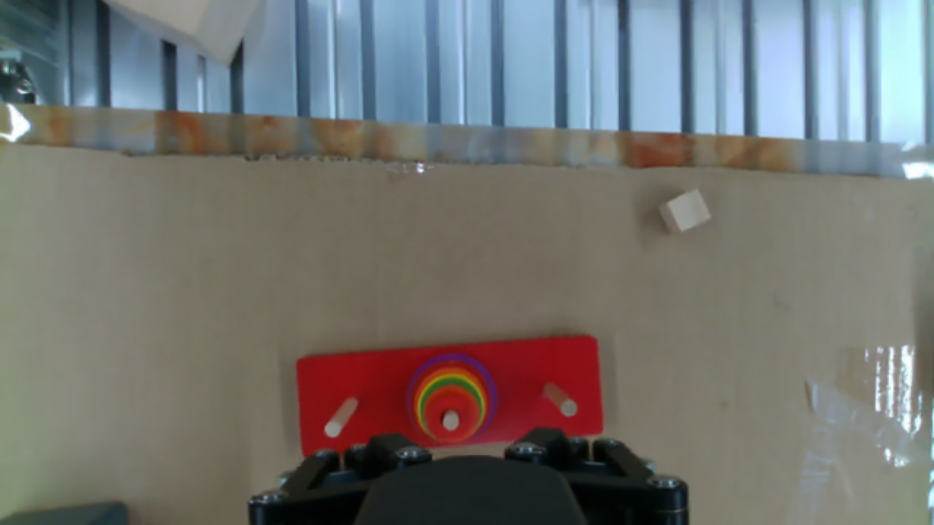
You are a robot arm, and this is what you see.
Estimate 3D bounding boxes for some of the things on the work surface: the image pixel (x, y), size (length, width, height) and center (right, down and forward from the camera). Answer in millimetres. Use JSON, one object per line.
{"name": "small wooden cube", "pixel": [688, 210], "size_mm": [23, 20, 24], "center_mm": [130, -29, 403]}

